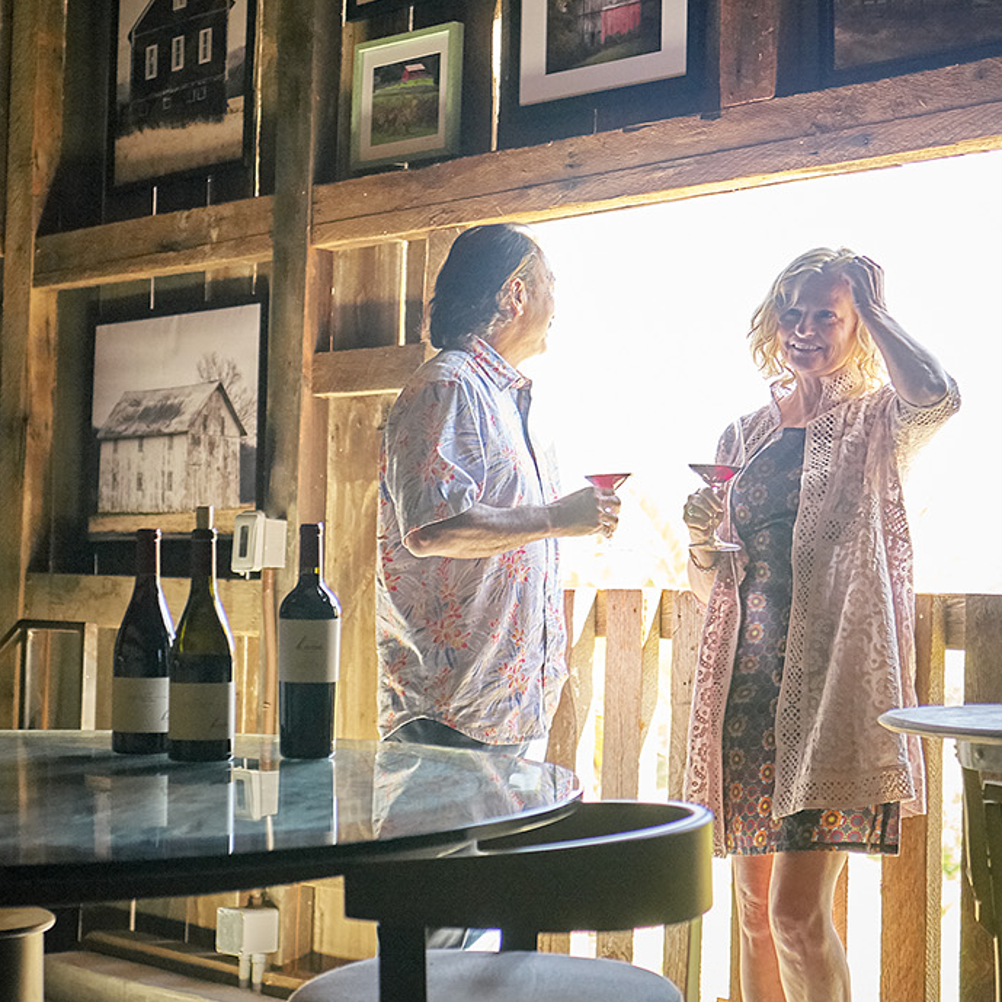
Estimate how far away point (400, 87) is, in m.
4.793
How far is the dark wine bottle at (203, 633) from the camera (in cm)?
250.6
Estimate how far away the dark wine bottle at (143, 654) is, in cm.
260.9
